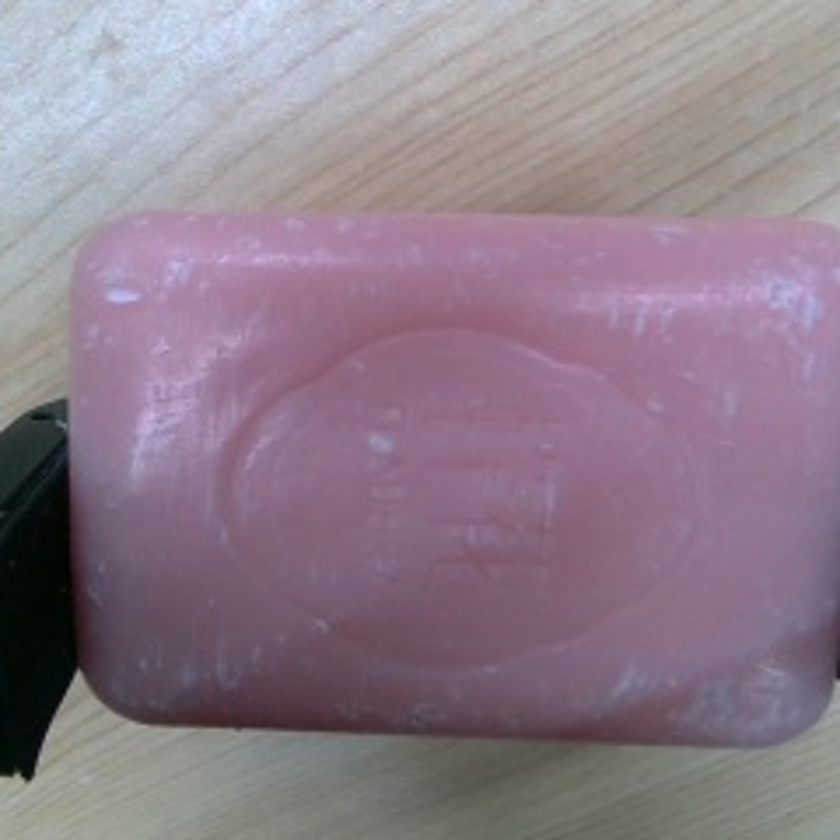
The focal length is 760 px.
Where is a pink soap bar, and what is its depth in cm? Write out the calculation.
Pixel: (470, 439)
Edge pixels: (467, 732), (476, 218)
Size in pixels = √((476 - 467)² + (732 - 218)²) = 514 px
True size ≈ 4.9 cm
Distance = focal length · true size / size in pixels = 760 · 4.9 / 514 = 7.2 cm
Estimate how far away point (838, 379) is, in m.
0.07
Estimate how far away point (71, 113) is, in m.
0.10
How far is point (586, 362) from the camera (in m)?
0.07
